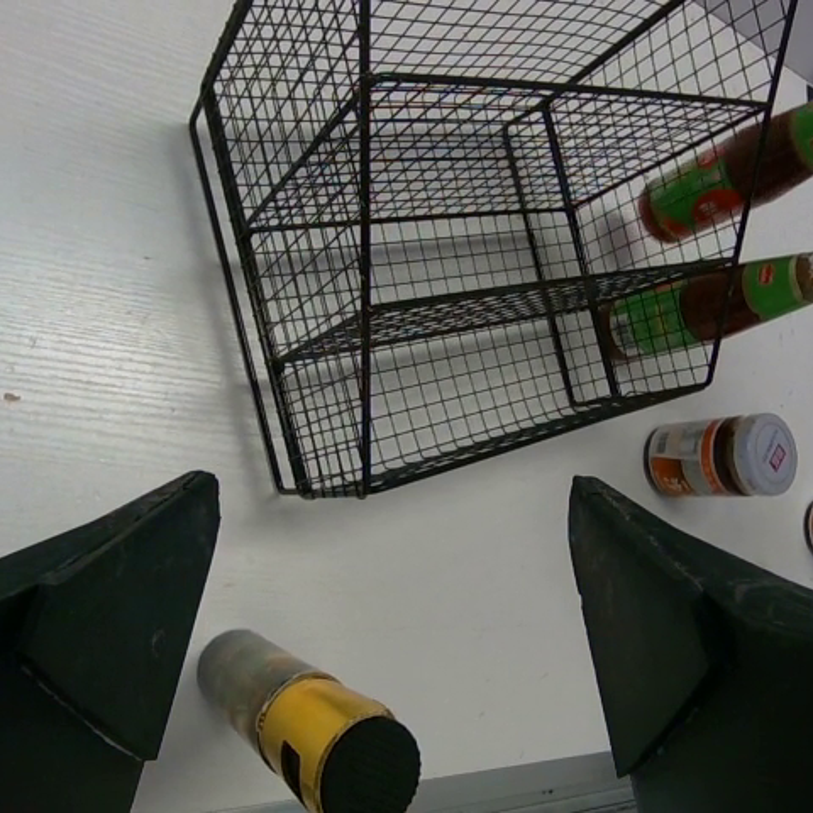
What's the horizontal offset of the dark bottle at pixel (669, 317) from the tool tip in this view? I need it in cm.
right 18.7 centimetres
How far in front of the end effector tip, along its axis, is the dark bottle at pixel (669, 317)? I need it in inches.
~10.8 inches
